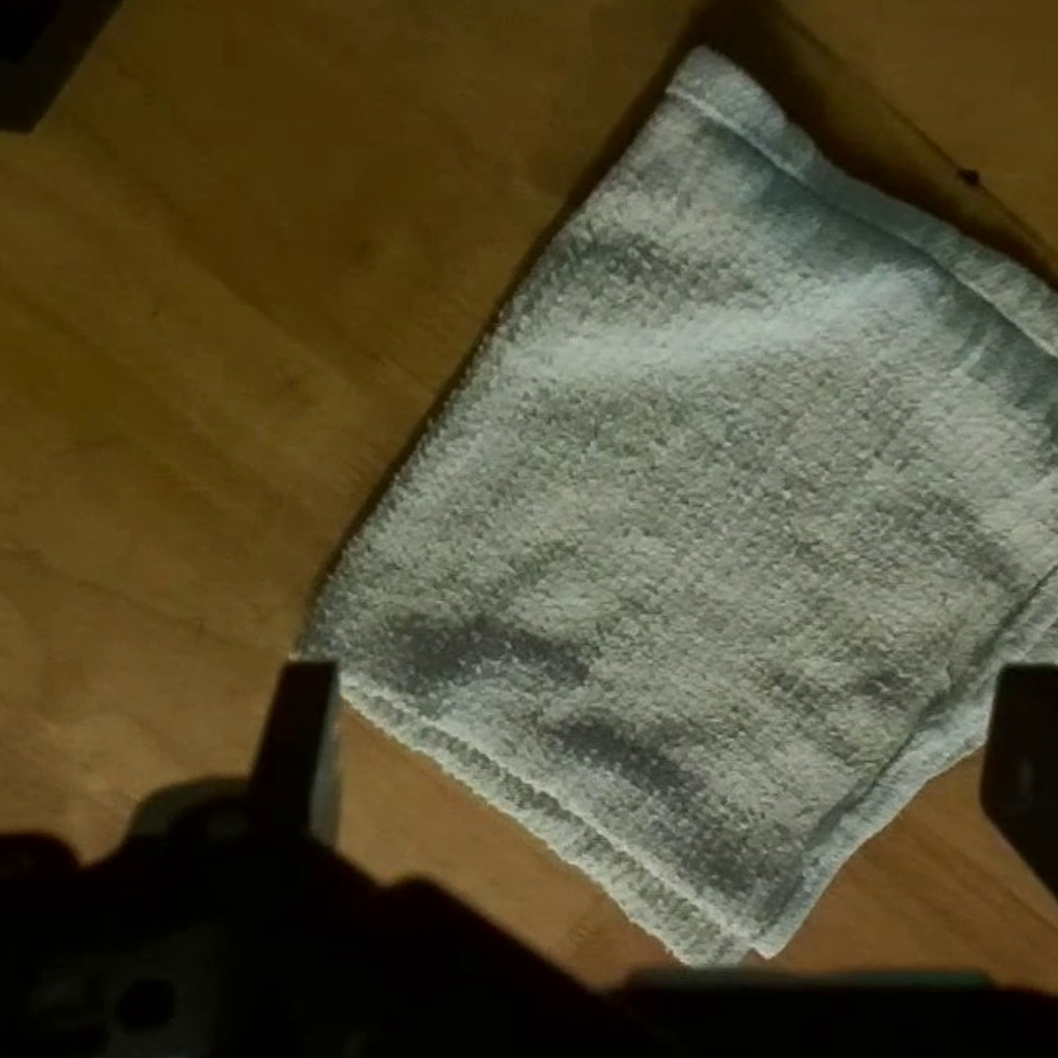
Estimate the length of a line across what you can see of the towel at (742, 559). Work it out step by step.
Physical size ≈ 22.1 cm
Opposite edges: (536, 839), (977, 243)
Size in the image = √((977 − 536)² + (839 − 243)²) = 741 px
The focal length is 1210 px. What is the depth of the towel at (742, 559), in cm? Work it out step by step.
Distance from the camera = focal length × physical size ÷ size in the image = 1210 × 22.1 ÷ 741 = 36.1 cm
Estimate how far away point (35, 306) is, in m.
0.355
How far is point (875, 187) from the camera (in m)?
0.338
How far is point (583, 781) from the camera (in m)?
0.383
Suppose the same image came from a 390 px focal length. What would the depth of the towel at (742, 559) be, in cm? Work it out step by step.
Distance from the camera = focal length × physical size ÷ size in the image = 390 × 22.1 ÷ 741 = 11.6 cm
